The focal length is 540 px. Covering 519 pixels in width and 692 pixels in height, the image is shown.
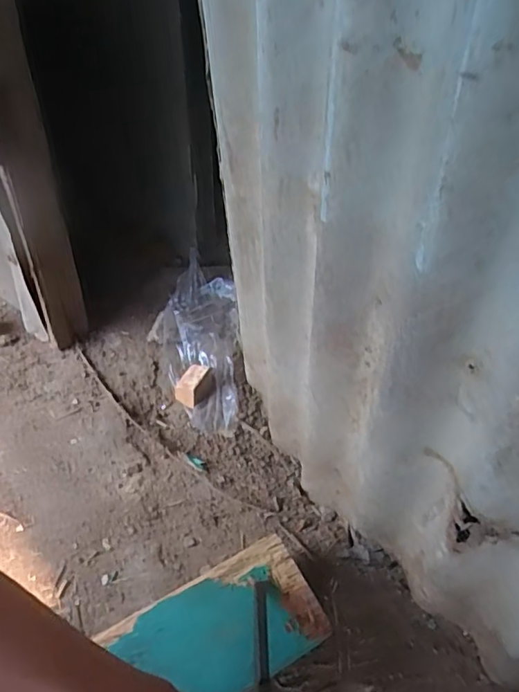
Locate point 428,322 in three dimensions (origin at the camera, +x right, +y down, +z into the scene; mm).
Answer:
(93, -13, 300)

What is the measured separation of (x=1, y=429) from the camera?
2.028 feet

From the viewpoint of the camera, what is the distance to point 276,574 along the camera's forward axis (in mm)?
473

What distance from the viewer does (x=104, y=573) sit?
20.55 inches

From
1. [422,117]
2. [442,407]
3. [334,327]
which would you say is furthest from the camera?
[334,327]

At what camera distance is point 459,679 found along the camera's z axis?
47.0 cm

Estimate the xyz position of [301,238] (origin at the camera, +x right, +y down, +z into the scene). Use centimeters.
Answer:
(3.1, -8.0, 40.3)

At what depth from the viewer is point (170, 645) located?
1.456 feet

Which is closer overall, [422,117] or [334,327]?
[422,117]

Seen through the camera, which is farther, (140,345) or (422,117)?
(140,345)

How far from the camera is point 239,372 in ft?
2.287

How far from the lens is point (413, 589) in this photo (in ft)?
1.677

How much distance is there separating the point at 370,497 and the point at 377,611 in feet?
0.374

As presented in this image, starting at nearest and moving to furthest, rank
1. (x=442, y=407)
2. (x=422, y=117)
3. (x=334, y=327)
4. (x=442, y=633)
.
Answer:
(x=422, y=117) < (x=442, y=407) < (x=334, y=327) < (x=442, y=633)

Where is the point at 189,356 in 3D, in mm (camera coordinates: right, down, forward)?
(-90, 13, 699)

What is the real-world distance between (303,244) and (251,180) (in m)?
0.069

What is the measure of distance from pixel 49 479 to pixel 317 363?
1.092 feet

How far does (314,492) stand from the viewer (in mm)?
582

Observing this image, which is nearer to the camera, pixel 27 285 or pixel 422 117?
pixel 422 117

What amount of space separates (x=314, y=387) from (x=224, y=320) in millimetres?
298

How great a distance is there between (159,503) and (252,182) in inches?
13.61

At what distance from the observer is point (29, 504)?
1.849ft

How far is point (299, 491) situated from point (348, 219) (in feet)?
1.170
